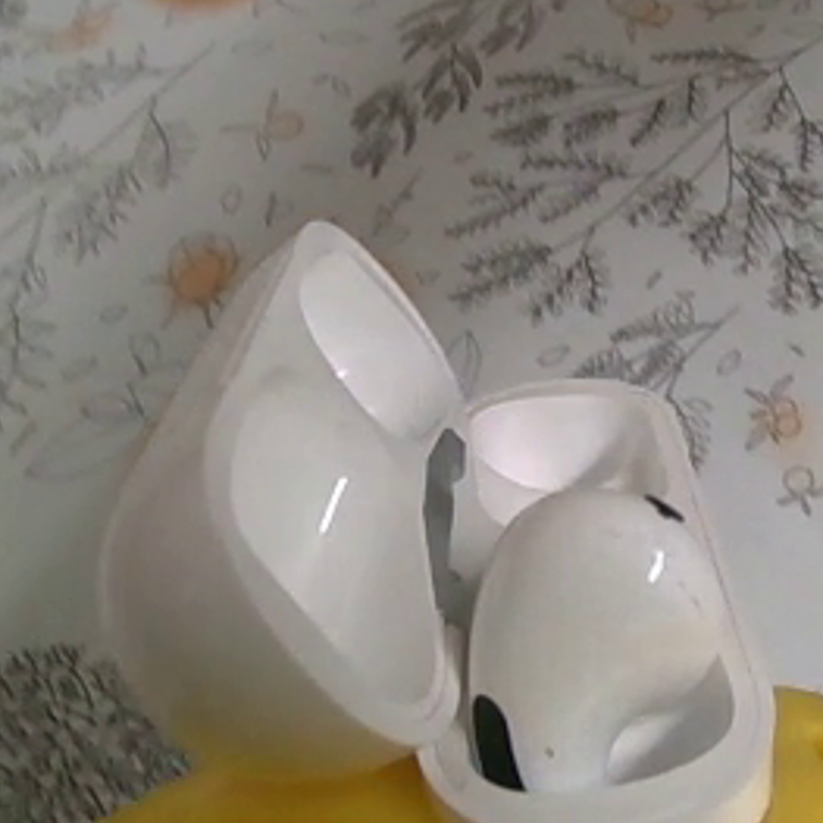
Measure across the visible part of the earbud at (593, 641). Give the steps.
Actual size ≈ 1.4 cm
Edge pixels: (470, 641), (718, 641)
Size in pixels = 718 − 470 = 248 px
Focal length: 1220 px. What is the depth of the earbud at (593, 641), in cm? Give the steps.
Distance from the camera = focal length × actual size ÷ size in pixels = 1220 × 1.4 ÷ 248 = 6.9 cm
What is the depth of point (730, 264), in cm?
27.3
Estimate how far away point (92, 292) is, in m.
0.281
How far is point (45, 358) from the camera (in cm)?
27.1
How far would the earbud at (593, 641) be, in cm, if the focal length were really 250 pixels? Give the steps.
Distance from the camera = focal length × actual size ÷ size in pixels = 250 × 1.4 ÷ 248 = 1.4 cm
